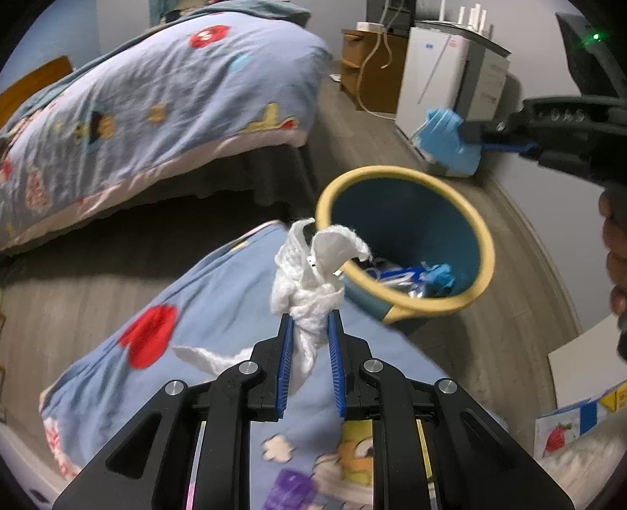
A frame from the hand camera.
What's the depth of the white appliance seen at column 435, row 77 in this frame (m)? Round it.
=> 0.61 meters.
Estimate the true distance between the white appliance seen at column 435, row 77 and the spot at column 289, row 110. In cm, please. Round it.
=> 72 centimeters.
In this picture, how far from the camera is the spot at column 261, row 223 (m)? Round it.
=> 0.66 meters.
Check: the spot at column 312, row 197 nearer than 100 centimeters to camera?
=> Yes.
